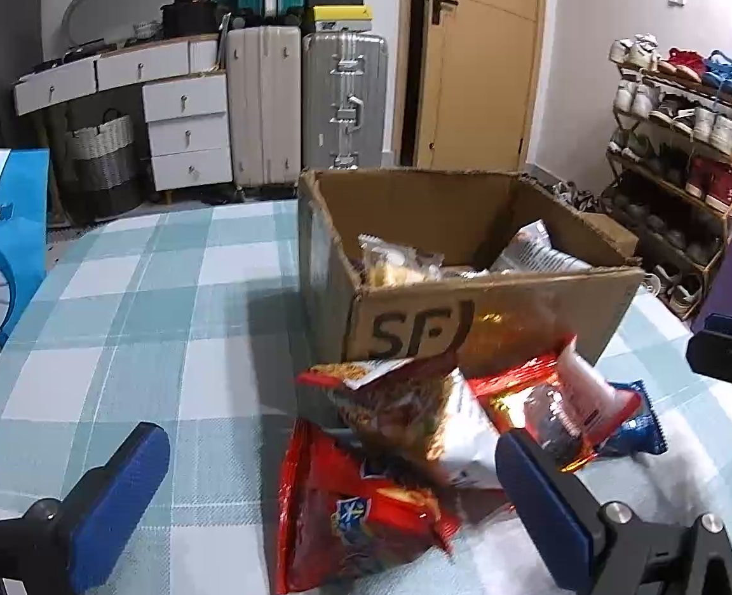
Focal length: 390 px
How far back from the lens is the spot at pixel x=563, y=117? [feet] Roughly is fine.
7 feet
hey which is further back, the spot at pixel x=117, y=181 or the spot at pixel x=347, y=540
the spot at pixel x=117, y=181
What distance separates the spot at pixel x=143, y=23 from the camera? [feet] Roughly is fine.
4 feet
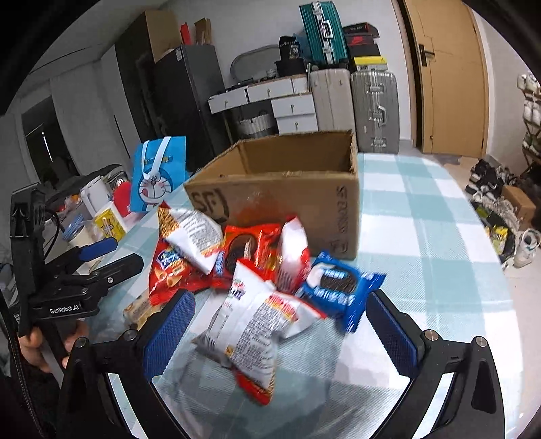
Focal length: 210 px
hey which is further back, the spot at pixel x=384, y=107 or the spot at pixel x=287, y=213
the spot at pixel x=384, y=107
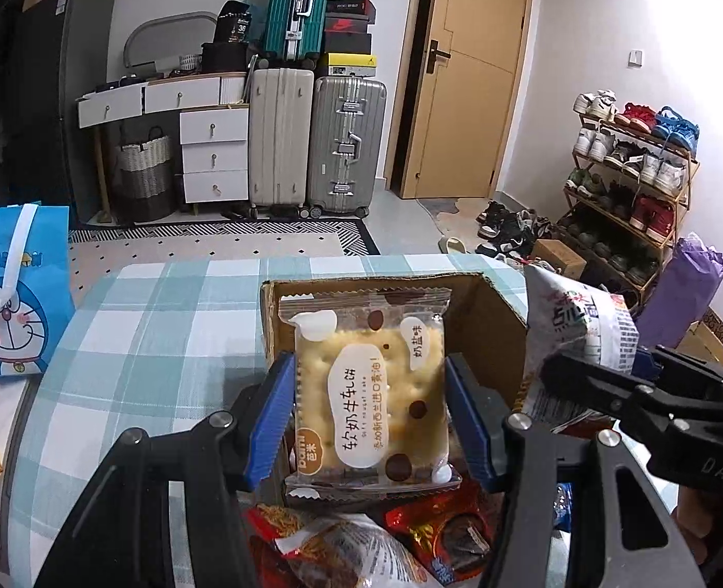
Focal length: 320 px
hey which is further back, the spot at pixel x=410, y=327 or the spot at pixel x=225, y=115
the spot at pixel x=225, y=115
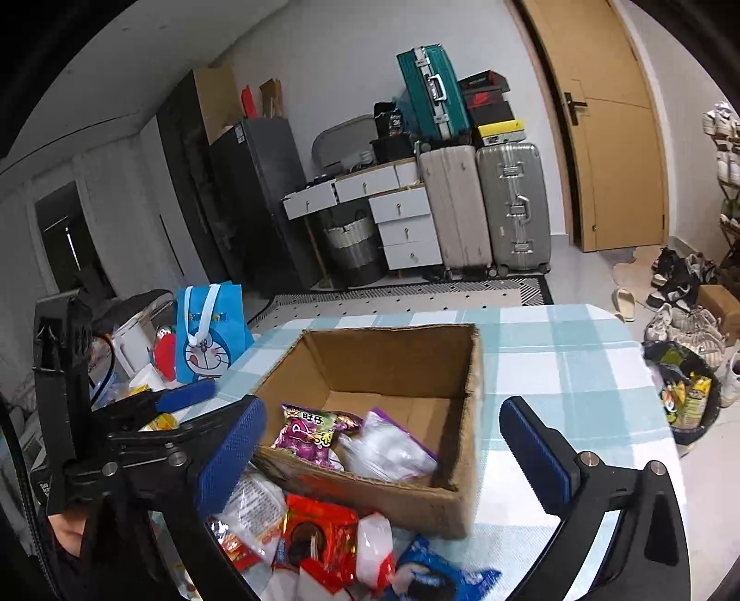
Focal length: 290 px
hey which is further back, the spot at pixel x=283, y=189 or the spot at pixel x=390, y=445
the spot at pixel x=283, y=189
